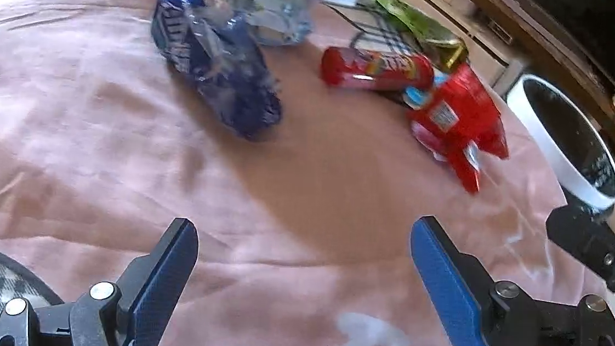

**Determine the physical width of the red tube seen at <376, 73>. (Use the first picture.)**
3.6 cm

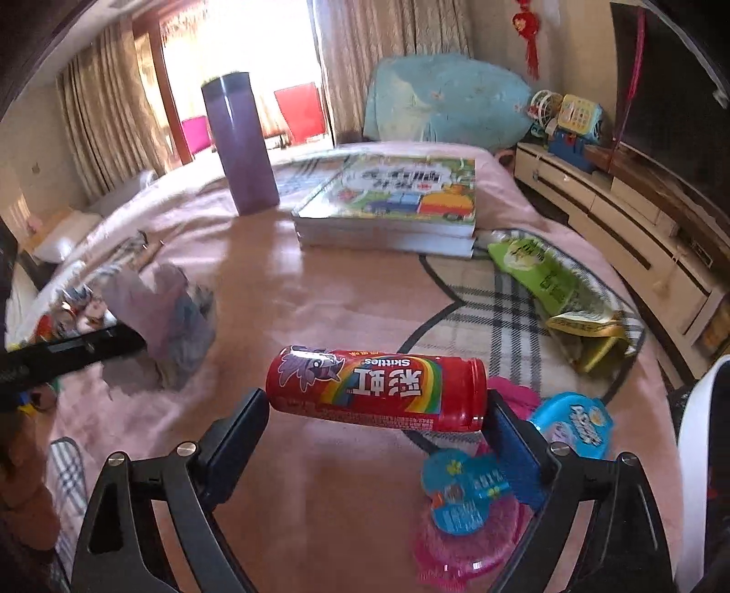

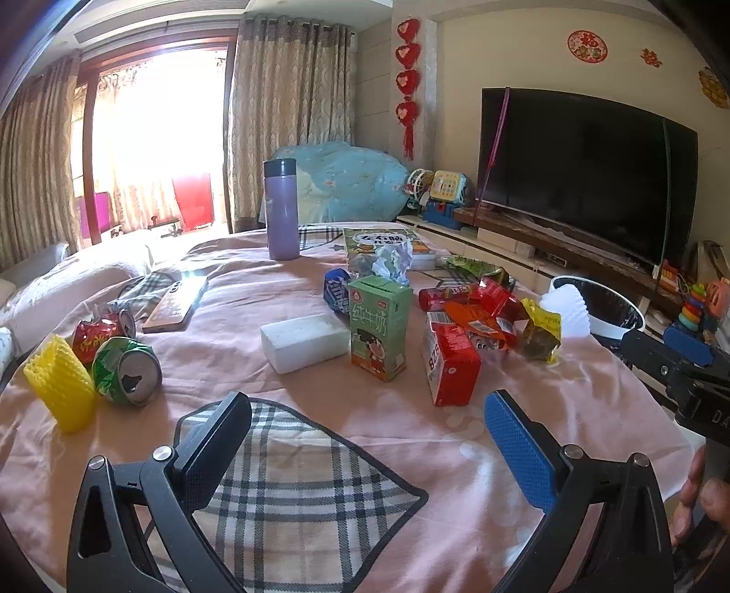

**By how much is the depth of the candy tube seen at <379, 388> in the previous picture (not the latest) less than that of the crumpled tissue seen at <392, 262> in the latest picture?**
32.8 cm

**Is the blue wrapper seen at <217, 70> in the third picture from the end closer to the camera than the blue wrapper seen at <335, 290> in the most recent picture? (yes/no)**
Yes

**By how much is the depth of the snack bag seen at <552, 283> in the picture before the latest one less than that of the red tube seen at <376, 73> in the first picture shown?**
14.1 cm

